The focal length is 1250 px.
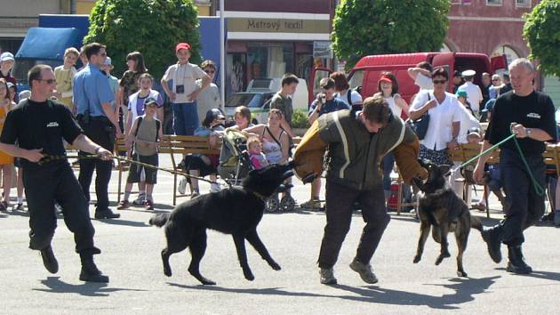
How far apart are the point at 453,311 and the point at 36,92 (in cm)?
390

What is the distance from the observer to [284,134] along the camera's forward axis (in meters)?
16.3

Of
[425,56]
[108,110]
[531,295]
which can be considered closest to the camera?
[531,295]

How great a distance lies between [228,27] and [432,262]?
3889 cm

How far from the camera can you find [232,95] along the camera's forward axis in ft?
136

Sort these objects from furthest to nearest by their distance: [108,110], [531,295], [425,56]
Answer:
1. [425,56]
2. [108,110]
3. [531,295]

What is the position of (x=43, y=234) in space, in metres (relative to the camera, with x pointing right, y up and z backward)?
(-1.95, -0.63, -10.26)

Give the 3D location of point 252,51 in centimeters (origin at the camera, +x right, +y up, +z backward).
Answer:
(-114, 432, -5075)

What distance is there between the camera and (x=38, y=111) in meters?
10.2

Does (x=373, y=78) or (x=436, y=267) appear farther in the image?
(x=373, y=78)

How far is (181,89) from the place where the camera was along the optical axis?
1811cm

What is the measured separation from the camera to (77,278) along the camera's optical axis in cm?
1042

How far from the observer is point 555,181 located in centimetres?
1491

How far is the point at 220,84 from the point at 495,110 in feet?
84.9

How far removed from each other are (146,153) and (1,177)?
3.08 m

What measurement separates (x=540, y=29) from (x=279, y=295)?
34750 mm

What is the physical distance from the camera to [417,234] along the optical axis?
1363 centimetres

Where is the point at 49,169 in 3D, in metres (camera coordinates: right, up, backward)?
(-1.88, -0.10, -10.17)

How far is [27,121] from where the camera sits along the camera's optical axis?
33.5 feet

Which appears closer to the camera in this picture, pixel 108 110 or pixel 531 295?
pixel 531 295

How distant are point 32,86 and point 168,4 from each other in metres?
23.0

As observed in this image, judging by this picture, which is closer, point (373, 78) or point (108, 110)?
point (108, 110)

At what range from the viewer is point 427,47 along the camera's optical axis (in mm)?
43062
